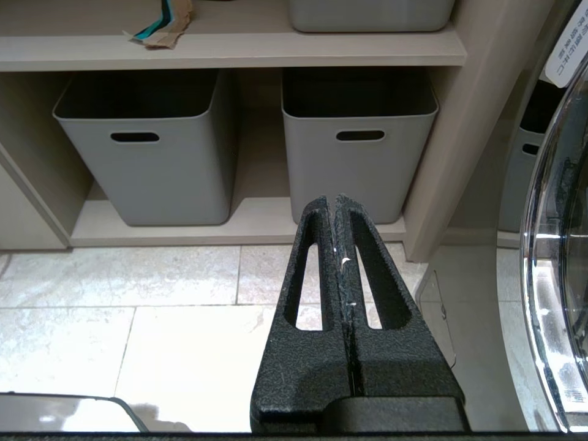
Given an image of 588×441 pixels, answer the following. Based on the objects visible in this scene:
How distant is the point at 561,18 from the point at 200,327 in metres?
0.716

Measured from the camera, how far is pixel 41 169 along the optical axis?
29.65 inches

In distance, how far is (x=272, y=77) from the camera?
39.99 inches

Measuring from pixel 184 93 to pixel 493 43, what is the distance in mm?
653

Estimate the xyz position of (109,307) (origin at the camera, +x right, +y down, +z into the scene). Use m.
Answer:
(-0.373, 0.175, 0.796)

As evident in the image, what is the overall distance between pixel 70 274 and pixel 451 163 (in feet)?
2.578

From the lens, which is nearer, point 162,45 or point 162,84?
point 162,45

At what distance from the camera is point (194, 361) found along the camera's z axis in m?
0.731

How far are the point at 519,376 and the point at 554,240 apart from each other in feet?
0.485

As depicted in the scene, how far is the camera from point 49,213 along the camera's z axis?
0.777m

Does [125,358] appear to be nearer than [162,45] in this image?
No

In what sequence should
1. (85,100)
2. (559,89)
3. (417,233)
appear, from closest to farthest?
(559,89) → (85,100) → (417,233)

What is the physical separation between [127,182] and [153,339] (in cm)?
30.3

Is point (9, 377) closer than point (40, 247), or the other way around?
point (9, 377)

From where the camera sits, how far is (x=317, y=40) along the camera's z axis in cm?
56.3

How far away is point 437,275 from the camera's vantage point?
0.676m

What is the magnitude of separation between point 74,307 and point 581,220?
852 millimetres

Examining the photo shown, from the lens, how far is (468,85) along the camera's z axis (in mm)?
534

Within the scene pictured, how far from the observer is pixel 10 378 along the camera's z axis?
709 mm

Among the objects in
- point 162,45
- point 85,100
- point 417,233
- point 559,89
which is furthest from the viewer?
point 417,233

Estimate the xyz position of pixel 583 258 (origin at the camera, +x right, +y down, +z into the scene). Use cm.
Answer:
(26.8, 3.5, 35.9)

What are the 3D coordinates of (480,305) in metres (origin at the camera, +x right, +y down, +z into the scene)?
(0.239, 0.109, 0.502)

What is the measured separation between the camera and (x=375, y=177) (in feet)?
2.434
